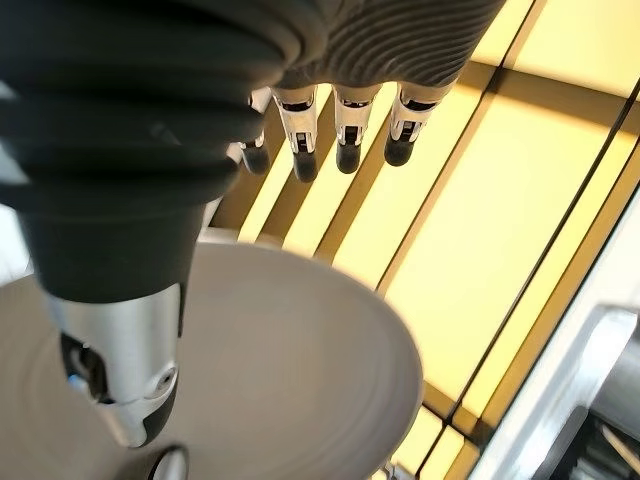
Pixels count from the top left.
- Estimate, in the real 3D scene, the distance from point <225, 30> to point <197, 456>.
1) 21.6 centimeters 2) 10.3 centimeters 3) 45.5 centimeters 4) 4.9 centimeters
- 1
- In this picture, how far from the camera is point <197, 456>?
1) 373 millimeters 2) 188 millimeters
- 2
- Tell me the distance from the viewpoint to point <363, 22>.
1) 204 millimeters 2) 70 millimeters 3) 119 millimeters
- 2
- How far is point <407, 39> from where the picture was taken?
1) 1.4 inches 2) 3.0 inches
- 2
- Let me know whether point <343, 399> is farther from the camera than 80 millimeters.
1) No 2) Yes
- 2
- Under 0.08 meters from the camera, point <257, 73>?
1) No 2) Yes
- 2
